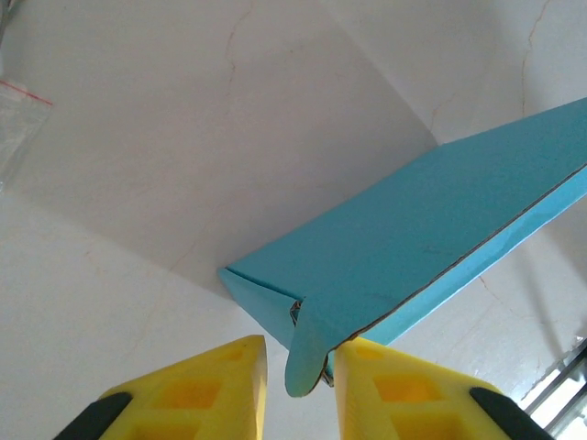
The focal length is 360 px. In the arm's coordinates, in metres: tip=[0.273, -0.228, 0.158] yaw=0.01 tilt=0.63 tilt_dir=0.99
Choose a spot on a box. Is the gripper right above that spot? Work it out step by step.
Box: pixel (413, 247)
Going straight down, the gripper lands at: (215, 291)
Gap right in the image ≈ 0.050 m
Gap up in the image ≈ 0.026 m
Image right, in the arm's axes = (cos(yaw), sin(yaw)) = (cos(0.01), sin(0.01)) = (1.000, 0.010)
Image up, in the arm's axes = (-sin(yaw), cos(yaw)) = (-0.010, 1.000)
Move = gap right · image right + gap up · image up = 0.050 · (1.000, 0.010) + 0.026 · (-0.010, 1.000) = (0.050, 0.026) m
Goal = tip + move = (0.273, -0.228) + (0.050, 0.026) = (0.323, -0.202) m
Distance to move = √(0.050² + 0.026²) = 0.056 m
Lined up (within 0.02 m)? 0.056 ≥ 0.02, so no
